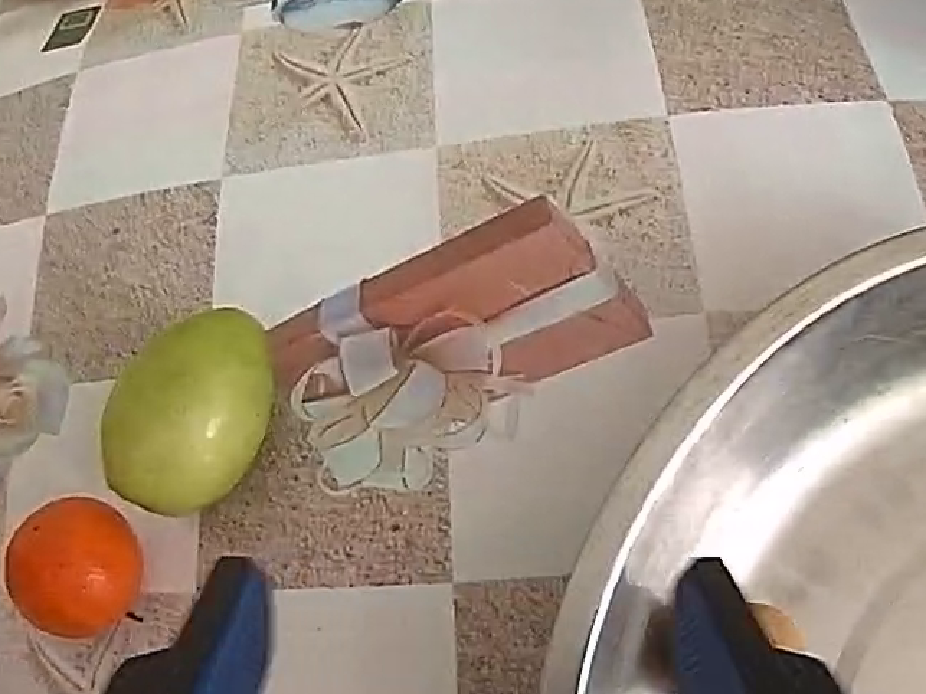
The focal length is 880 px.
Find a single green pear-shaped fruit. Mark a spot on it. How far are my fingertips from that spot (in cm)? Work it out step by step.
Where the fingertips would meet: at (471, 594), depth ≈ 12.9 cm
Single green pear-shaped fruit: at (189, 406), depth ≈ 19.1 cm
Forward = object depth − fingertip depth = 19.1 − 12.9 = 6.2 cm
Right of the fingertips ≈ -6.3 cm
Down from the fingertips ≈ -2.4 cm
Total distance = √(forward² + right² + down²) = √(6.2² + (-6.3)² + (-2.4)²) = 9.2 cm
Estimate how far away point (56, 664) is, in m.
0.205
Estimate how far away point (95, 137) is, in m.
0.272
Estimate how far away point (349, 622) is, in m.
0.197
